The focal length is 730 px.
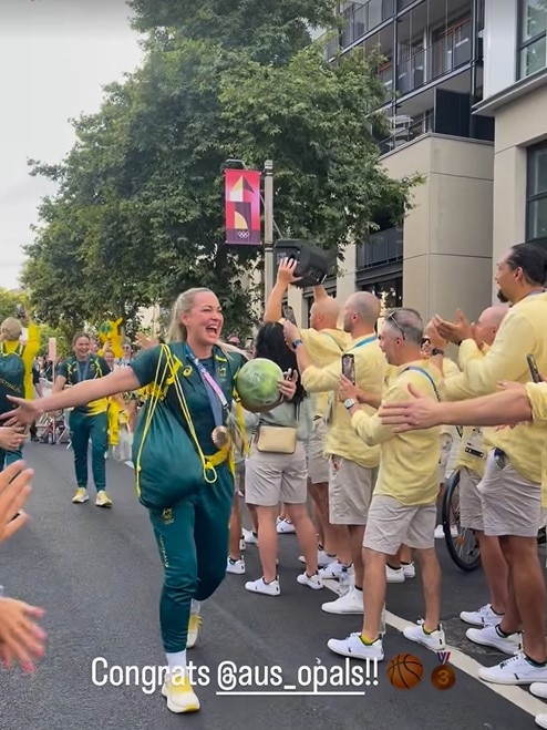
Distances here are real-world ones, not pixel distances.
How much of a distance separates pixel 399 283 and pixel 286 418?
760 inches

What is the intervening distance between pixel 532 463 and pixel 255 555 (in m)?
2.97

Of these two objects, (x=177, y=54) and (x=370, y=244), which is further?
(x=370, y=244)

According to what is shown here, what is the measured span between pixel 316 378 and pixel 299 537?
4.64ft

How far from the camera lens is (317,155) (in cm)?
1636

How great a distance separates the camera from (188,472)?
352cm

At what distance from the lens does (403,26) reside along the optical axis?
25.7m

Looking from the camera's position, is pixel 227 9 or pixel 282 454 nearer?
pixel 282 454

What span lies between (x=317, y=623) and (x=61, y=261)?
83.3 feet

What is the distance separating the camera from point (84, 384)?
355 cm

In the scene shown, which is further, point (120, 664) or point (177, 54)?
point (177, 54)

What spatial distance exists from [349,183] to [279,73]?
9.28ft

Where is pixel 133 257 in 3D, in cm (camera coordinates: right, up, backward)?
(-362, 277, -1895)

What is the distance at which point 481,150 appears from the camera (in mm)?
22172

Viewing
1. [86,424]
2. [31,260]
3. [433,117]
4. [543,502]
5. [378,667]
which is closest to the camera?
[543,502]

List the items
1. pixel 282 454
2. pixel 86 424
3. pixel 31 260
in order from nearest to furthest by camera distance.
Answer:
pixel 282 454 < pixel 86 424 < pixel 31 260

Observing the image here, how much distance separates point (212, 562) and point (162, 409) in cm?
83

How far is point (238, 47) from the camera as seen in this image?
17156 millimetres

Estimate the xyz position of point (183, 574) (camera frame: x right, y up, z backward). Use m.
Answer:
(-0.43, -1.00, -3.52)

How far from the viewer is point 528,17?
1661 cm

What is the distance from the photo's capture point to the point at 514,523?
3.82 metres

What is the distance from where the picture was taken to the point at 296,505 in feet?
17.1

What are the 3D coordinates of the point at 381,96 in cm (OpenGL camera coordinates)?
(285, 708, -1939)
